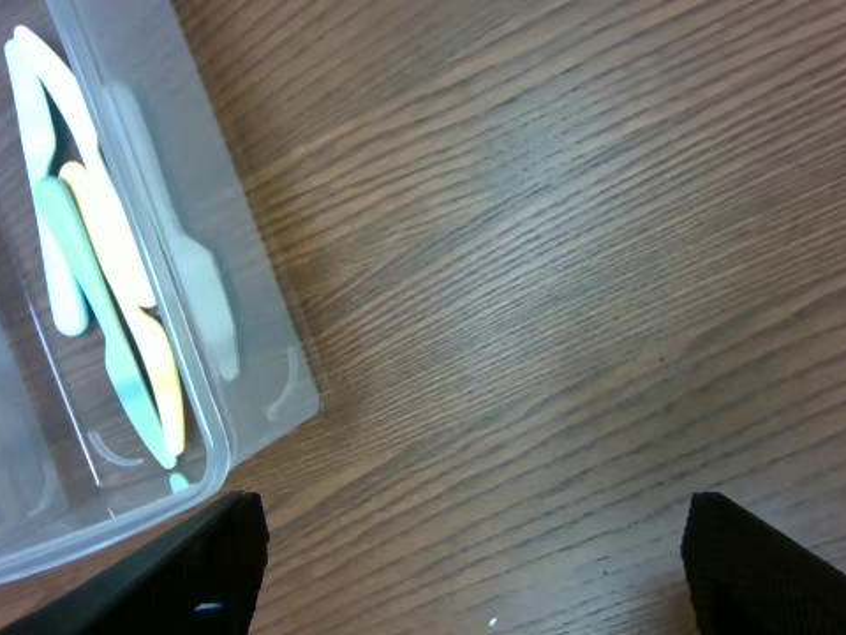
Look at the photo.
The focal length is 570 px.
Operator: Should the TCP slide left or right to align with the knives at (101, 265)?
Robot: Going by the photo, left.
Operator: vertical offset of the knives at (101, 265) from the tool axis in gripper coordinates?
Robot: It's 3.6 cm down.
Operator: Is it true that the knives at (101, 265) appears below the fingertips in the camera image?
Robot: No.
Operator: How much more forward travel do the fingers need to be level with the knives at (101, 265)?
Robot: Around 22.8 cm forward.
